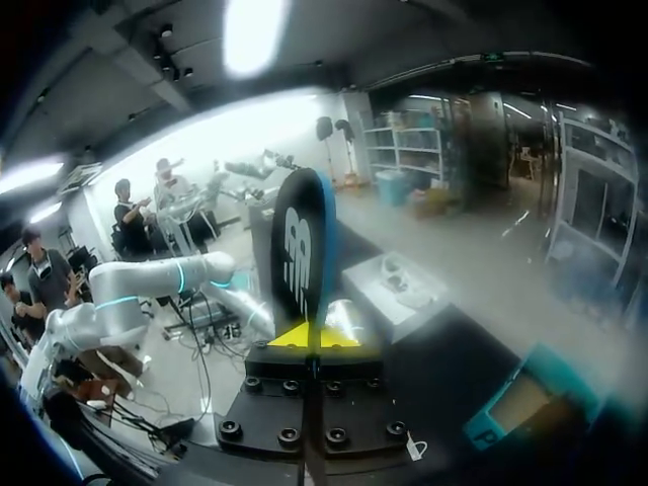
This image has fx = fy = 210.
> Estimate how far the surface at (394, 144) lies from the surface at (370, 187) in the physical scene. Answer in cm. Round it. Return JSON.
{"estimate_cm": 155}
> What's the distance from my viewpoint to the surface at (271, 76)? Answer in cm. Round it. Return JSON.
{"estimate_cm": 340}
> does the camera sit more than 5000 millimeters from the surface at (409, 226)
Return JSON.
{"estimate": false}
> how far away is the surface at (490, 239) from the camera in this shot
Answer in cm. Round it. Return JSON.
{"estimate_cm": 221}
